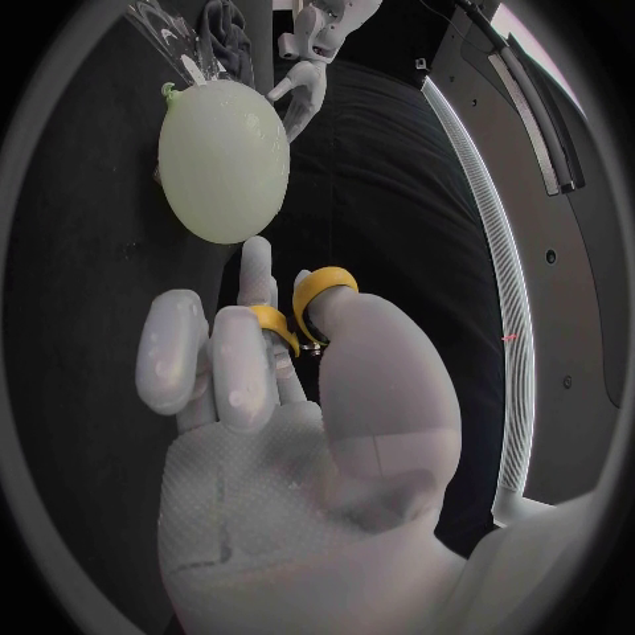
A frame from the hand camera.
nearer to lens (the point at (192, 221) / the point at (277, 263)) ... point at (192, 221)
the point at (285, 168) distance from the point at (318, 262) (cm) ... 56.1
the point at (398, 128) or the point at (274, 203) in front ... point at (274, 203)
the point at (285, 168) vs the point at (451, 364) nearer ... point at (285, 168)
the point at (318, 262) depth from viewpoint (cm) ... 73.7
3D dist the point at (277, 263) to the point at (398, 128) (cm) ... 143.5
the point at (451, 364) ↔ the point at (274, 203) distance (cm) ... 103.8
